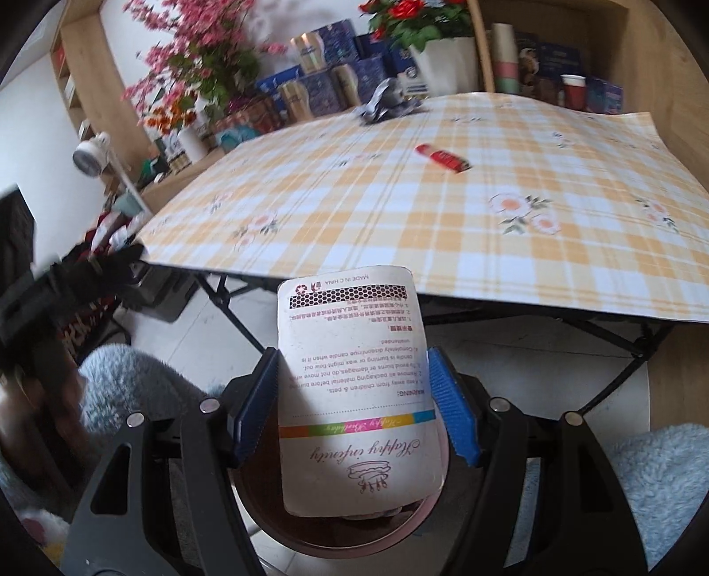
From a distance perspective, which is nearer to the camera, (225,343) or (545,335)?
(545,335)

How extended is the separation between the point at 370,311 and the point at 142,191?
201.1 centimetres

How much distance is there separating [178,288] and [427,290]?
1.218m

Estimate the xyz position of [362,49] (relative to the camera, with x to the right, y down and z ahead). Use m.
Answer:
(0.023, -0.771, 0.650)

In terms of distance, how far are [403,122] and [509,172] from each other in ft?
0.911

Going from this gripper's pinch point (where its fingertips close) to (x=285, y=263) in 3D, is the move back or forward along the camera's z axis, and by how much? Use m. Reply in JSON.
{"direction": "forward", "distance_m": 0.105}

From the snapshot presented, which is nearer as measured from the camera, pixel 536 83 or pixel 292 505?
pixel 292 505

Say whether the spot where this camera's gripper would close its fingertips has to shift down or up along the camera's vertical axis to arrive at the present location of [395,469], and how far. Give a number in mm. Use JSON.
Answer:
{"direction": "down", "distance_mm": 33}

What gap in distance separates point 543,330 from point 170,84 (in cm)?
163.0

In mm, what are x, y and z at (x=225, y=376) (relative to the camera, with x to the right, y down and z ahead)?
(-420, 298, 775)

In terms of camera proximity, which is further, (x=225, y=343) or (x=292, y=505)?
(x=225, y=343)

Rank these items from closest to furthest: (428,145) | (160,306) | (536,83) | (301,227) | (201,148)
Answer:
(301,227) < (428,145) < (536,83) < (160,306) < (201,148)

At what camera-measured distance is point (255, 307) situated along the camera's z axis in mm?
947

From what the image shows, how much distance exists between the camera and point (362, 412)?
0.307 ft

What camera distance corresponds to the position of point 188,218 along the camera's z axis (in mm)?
415

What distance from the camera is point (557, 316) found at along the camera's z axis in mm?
138

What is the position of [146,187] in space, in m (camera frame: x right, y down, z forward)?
(-1.421, -0.656, 1.368)

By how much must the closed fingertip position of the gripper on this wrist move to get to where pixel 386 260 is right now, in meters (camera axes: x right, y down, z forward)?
(0.022, -0.054, 0.074)

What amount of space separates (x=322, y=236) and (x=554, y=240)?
0.200 metres

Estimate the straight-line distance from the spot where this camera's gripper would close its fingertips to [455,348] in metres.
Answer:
0.588

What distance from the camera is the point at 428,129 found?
38.4 cm

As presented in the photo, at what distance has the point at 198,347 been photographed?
2.920 feet

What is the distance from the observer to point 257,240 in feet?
0.910

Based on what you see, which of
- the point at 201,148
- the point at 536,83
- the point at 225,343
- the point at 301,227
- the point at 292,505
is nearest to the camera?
the point at 292,505

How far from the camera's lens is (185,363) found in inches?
33.59

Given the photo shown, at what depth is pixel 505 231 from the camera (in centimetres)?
19.0

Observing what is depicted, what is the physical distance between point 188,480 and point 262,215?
1.024ft
